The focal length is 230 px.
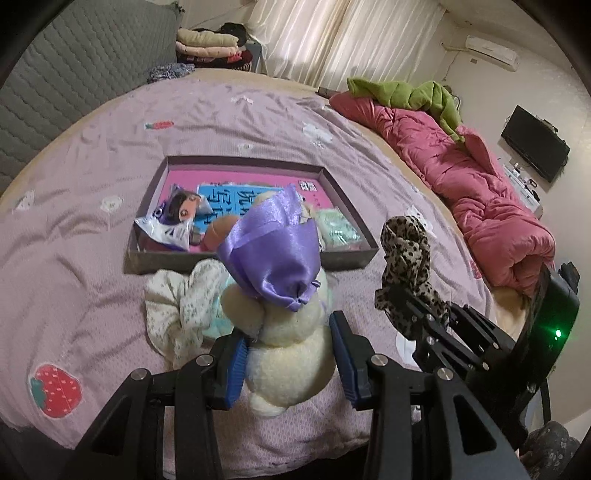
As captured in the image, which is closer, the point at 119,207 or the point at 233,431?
the point at 233,431

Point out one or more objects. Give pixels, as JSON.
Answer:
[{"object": "lilac bedspread", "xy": [92, 259]}]

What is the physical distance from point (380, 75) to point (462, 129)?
2454 millimetres

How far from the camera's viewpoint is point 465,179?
59.6 centimetres

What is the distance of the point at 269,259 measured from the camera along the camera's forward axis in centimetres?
8.2

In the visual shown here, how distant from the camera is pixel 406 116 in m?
0.803

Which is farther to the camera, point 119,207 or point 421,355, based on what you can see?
point 119,207

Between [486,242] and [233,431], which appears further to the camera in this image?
[486,242]

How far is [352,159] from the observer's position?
0.549 metres

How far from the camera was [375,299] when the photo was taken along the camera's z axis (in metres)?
0.203

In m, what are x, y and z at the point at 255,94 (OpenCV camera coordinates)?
(-0.149, -0.656, 0.726)

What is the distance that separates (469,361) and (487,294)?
415 millimetres

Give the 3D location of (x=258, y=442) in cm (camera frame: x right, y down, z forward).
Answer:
(-3.1, 16.4, 15.1)

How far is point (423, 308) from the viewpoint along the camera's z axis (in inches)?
6.27

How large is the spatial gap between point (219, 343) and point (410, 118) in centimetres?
113.1

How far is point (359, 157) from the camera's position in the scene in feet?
1.885

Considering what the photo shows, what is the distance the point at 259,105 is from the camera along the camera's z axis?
2.097 feet

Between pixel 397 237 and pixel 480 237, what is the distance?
20.56 inches
